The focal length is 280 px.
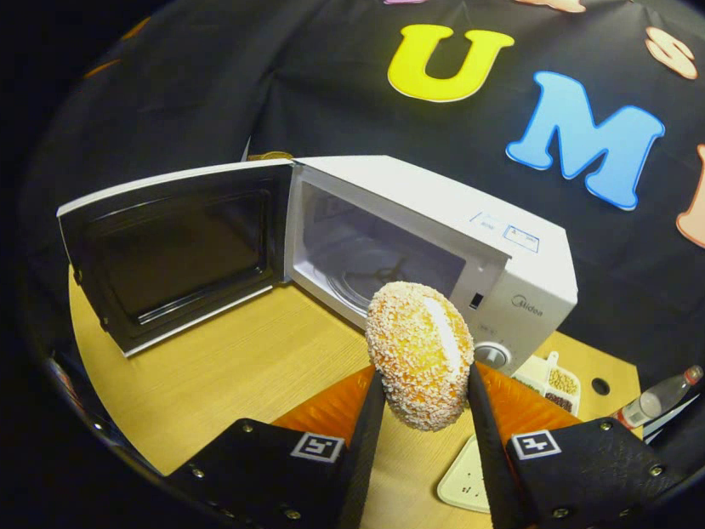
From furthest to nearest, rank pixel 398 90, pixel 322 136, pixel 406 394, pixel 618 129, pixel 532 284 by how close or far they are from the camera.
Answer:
pixel 322 136 > pixel 398 90 > pixel 618 129 > pixel 532 284 > pixel 406 394

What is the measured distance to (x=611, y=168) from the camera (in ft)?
1.144

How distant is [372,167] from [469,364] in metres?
0.388

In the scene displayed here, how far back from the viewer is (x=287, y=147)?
793 millimetres

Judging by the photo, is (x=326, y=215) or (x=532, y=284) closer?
(x=532, y=284)

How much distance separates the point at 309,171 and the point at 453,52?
531mm

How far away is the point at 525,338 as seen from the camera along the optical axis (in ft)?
0.730

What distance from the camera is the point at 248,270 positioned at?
41.7 cm

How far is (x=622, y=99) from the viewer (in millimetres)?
252

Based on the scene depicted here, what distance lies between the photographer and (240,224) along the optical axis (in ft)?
1.187

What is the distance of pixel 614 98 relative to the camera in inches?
10.47

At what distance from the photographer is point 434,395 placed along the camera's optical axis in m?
0.112

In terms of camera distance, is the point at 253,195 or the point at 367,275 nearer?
the point at 253,195

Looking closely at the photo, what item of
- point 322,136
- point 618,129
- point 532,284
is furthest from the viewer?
point 322,136

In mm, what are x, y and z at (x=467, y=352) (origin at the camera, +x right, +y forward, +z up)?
(57, 124, -53)

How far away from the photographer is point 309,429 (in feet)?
0.266

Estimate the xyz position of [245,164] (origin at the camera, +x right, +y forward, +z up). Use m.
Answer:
(-0.153, 0.322, 0.146)

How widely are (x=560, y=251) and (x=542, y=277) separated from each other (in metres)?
0.127

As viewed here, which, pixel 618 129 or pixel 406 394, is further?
pixel 618 129

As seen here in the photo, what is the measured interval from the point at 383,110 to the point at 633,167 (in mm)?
656

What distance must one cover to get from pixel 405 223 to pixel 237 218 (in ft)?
0.761

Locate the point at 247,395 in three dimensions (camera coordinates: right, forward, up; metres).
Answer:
(-0.151, 0.298, -0.189)

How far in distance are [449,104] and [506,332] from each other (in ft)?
1.947
